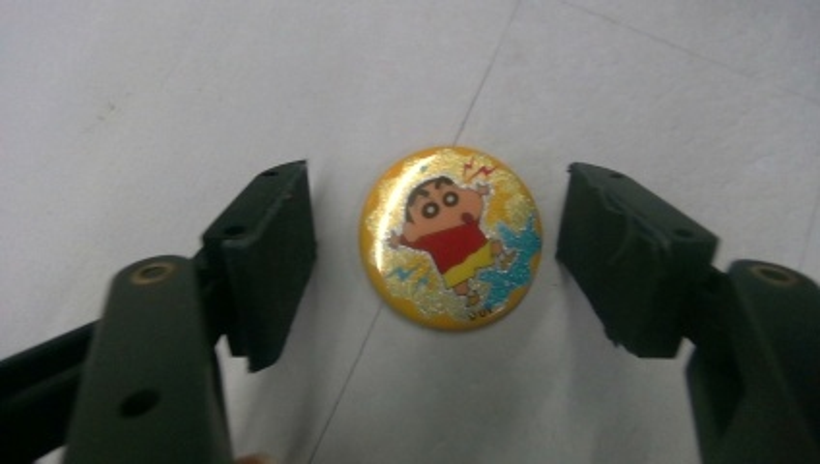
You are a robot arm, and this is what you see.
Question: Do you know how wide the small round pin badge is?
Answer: Something like 4.3cm.

